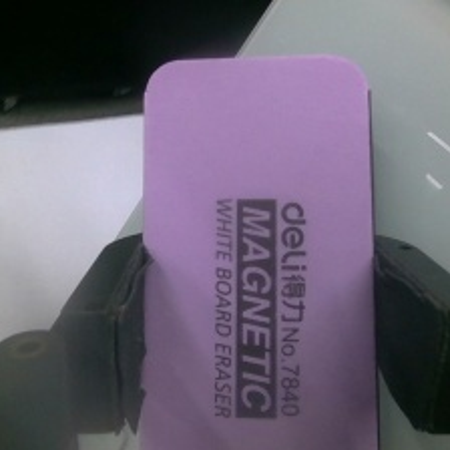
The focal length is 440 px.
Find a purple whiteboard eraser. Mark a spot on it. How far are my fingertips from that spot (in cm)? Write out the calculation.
Where the fingertips would meet: at (250, 266), depth: about 11.2 cm
Purple whiteboard eraser: at (260, 366), depth: about 8.9 cm
Ahead = object depth - fingertip depth = 8.9 - 11.2 = -2.3 cm
Right of the fingertips: about 0.0 cm
Down from the fingertips: about 1.9 cm
Distance = sqrt(ahead^2 + right^2 + down^2) = sqrt((-2.3)^2 + 0.0^2 + 1.9^2) = 3.0 cm
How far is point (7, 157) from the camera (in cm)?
41.1
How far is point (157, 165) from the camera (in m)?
0.094
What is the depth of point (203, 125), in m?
0.093
